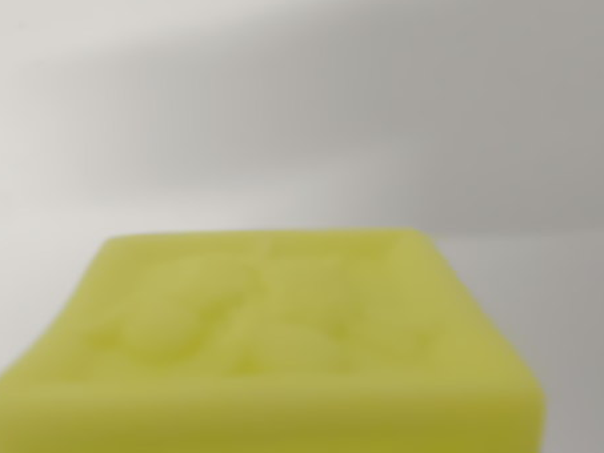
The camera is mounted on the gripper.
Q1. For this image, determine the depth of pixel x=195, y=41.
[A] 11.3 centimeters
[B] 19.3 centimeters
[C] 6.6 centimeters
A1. [B]

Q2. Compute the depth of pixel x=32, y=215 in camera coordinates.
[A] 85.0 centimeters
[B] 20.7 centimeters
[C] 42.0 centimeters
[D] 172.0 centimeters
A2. [B]

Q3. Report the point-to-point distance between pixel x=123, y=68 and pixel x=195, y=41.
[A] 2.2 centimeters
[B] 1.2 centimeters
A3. [A]

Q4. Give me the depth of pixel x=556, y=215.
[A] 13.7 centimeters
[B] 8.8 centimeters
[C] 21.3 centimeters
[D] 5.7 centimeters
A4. [C]

